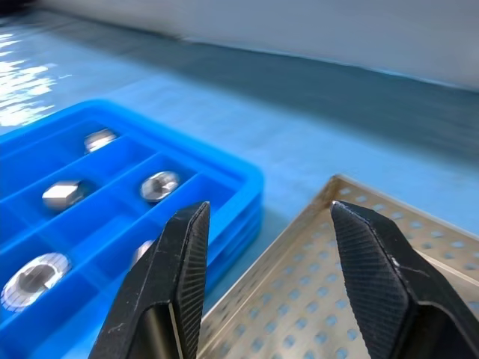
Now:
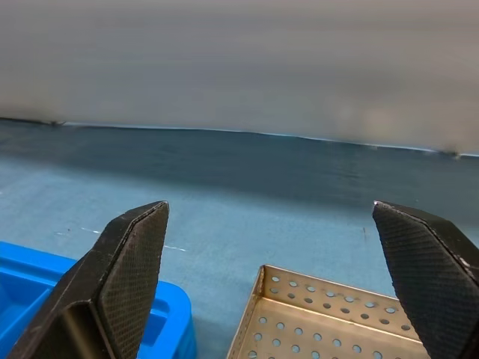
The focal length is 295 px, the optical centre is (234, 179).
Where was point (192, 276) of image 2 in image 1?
[270, 177]
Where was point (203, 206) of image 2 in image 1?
[293, 125]
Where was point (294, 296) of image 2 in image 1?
hidden
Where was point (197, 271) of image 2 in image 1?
[275, 174]
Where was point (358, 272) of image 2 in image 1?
[434, 211]
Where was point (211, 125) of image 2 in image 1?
[318, 54]
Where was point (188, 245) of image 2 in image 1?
[272, 153]
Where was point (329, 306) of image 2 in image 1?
hidden
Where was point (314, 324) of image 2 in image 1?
hidden
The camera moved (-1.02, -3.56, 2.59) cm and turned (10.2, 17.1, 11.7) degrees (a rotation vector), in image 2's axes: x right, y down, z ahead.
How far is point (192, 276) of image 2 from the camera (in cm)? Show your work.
Same point in image 1: (270, 177)
Lens distortion: small
Corrected for the turn = (270, 177) rotated by (-10.2, -17.1, -11.7) degrees = (186, 232)
Shift in y = 232 - 276 = -44 px
Pixels from centre = 232 - 179 = 53 px
Depth = (focal length * move down - pixels from centre * move ahead) / shift = (295 * (-3.56) - 53 * 2.59) / (-44) = (-1050.2 - 137.27) / (-44) = -1187.47 / (-44) = 27.0 cm
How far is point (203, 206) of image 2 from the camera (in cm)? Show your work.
Same point in image 1: (293, 125)
Lens distortion: small
Corrected for the turn = (293, 125) rotated by (-10.2, -17.1, -11.7) degrees = (198, 177)
Shift in y = 177 - 206 = -29 px
Pixels from centre = 177 - 179 = -2 px
Depth = (focal length * move down - pixels from centre * move ahead) / shift = (295 * (-3.56) - (-2) * 2.59) / (-29) = (-1050.2 - (-5.18)) / (-29) = -1045.02 / (-29) = 36.0 cm
